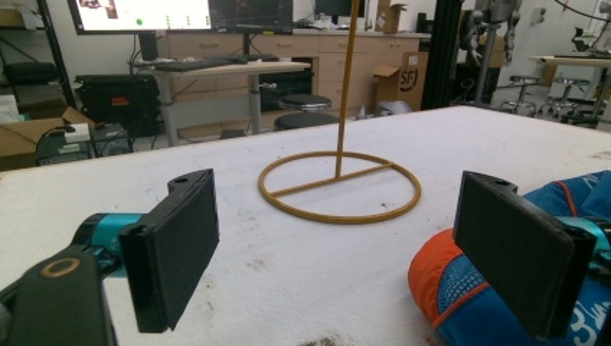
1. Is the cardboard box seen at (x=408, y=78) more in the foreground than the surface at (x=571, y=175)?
nope
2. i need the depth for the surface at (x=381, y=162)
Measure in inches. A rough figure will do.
15 inches from the camera.
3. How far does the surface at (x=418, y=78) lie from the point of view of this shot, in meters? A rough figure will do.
I'd say 2.90 meters.
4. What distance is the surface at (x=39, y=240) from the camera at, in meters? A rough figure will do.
It's about 0.23 meters away.
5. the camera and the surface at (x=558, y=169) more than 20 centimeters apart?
yep
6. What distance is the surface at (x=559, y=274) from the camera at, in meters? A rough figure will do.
I'd say 0.06 meters.
